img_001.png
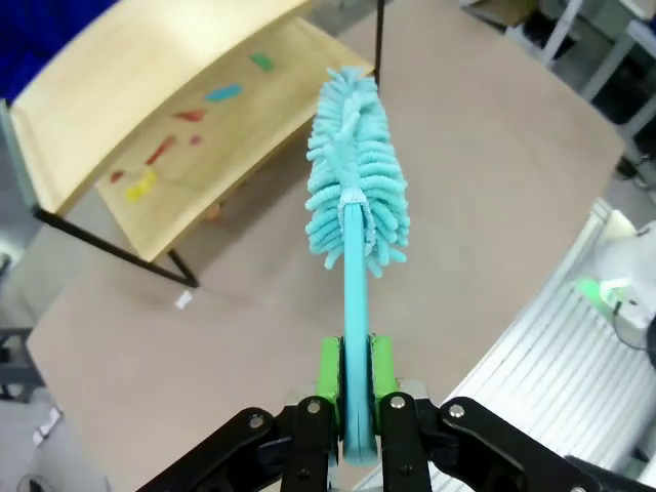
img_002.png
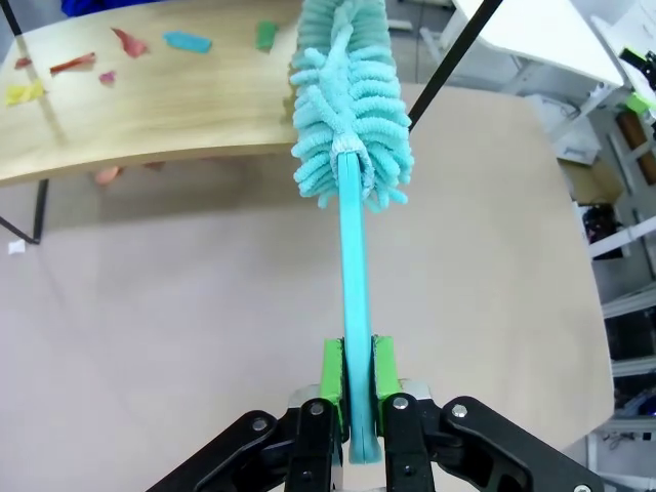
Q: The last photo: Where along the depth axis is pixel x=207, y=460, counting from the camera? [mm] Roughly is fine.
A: Around 95mm.
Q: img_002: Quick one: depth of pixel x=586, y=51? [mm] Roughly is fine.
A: 778mm from the camera.
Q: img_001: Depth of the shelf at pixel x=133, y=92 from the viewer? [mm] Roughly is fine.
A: Looks like 268mm.
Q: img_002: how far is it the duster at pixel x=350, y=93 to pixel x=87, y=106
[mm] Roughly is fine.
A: approx 237mm
